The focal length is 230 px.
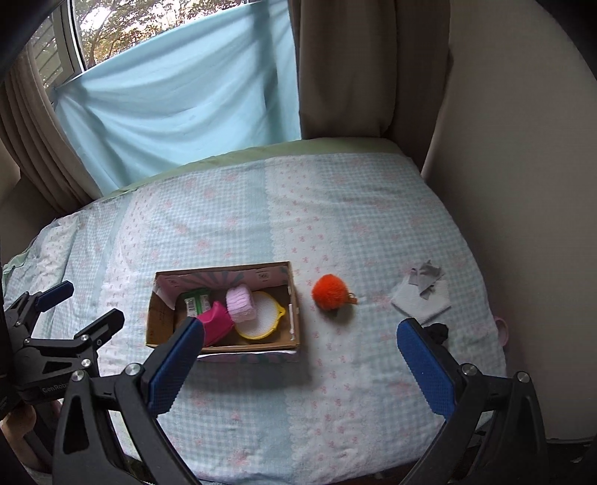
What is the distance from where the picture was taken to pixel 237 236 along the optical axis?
605 millimetres

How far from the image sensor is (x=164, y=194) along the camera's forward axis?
0.736m

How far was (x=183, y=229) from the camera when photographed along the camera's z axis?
2.095 ft

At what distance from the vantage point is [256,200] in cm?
66.4

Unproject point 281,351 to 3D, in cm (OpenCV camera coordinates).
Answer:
(-2.8, 16.0, 35.7)

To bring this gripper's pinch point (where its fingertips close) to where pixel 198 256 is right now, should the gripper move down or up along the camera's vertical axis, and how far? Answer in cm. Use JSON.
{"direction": "up", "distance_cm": 3.2}

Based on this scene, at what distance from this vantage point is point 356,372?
0.404 m

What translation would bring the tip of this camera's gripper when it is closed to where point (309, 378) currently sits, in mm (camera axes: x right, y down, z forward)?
(21, 208, 279)

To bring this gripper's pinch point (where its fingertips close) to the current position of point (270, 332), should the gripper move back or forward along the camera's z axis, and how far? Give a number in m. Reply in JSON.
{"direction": "forward", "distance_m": 0.319}

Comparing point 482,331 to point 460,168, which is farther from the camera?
point 460,168

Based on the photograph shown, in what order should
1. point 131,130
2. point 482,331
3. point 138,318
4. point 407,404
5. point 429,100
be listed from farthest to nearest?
point 131,130, point 429,100, point 138,318, point 482,331, point 407,404

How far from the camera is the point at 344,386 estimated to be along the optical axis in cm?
39.0

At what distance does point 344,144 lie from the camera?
2.584ft

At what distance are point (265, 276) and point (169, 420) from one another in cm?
41.7

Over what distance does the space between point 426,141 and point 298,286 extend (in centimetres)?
82.0

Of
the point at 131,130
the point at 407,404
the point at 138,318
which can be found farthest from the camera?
the point at 131,130

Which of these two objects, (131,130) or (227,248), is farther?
(131,130)

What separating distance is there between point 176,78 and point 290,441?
1.269 metres

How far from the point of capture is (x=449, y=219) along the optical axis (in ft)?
1.843

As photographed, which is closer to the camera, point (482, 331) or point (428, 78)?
point (482, 331)

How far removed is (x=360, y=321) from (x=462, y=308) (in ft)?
0.868

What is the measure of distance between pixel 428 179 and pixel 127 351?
1.271 m

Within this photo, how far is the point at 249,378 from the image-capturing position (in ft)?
1.359

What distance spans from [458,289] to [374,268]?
230 millimetres

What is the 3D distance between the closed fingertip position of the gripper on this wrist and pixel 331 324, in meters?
0.359

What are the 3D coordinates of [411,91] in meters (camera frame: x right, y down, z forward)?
(0.423, -0.616, 0.620)

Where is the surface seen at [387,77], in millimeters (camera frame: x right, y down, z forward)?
(317, -633, 586)
